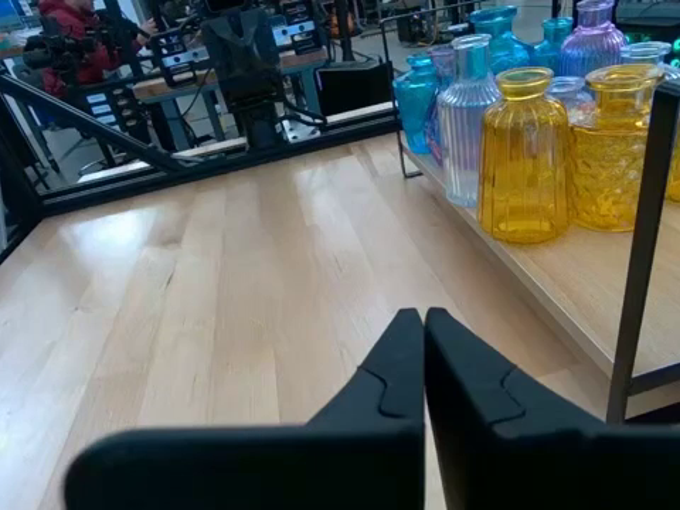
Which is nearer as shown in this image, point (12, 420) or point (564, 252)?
point (564, 252)

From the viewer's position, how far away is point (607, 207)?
0.301 m

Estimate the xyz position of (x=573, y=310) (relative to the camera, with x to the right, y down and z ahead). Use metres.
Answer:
(0.133, 0.032, 0.251)

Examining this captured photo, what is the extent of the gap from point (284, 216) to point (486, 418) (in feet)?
1.646

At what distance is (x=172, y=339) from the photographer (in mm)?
386

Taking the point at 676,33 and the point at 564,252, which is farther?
the point at 676,33

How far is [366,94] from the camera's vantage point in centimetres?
259.5

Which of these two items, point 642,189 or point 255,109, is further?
point 255,109

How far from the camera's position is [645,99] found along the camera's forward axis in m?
0.264

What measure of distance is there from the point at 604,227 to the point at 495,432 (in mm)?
305

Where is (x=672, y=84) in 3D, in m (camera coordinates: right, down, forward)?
(0.111, -0.057, 0.144)

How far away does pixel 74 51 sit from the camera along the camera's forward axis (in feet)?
7.045

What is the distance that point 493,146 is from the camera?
0.981 ft

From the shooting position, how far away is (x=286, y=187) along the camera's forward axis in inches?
24.52

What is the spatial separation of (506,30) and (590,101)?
0.152 m

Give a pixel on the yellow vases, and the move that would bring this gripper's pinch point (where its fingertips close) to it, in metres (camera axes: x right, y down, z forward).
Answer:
(573,149), offset (0.139, -0.090, 0.190)

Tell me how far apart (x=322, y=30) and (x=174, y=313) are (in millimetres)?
374

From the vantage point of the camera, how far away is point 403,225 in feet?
1.537
